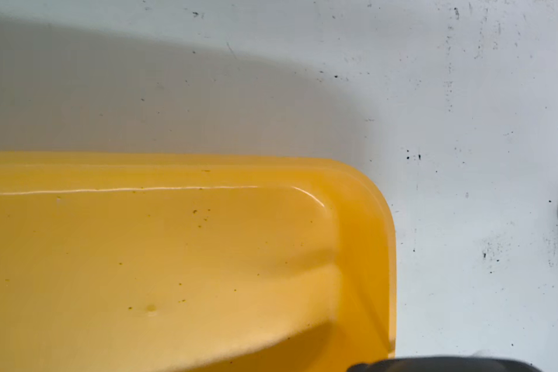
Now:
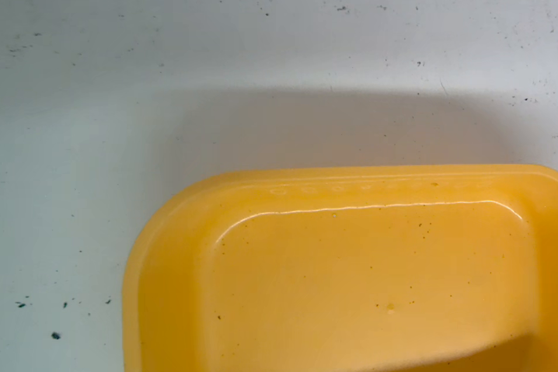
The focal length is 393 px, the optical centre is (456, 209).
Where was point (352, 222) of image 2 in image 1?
[90, 209]
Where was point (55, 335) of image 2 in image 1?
out of view
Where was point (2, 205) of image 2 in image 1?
out of view
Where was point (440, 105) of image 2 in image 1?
[226, 70]
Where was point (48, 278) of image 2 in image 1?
out of view
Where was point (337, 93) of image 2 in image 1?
[62, 35]
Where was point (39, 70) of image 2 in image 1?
out of view
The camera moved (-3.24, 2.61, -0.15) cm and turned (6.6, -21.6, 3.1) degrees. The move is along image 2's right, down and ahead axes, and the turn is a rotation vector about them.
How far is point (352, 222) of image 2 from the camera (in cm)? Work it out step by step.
In image 1: (90, 209)
Lens distortion: small
Without the rotation = (90, 209) rotated by (-6.6, 21.6, -3.1) degrees = (302, 262)
Parallax in x = 302 - 352 = -50 px
Pixels from centre = 302 - 456 = -154 px
Depth = (focal length · move right - pixels from centre · move ahead) / parallax = (393 · (-3.24) - (-154) · (-0.15)) / (-50) = (-1273.32 - 23.1) / (-50) = -1296.42 / (-50) = 25.9 cm
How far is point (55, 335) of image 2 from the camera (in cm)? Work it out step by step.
In image 1: out of view, so can't triangulate
Estimated depth ≈ 20.7 cm
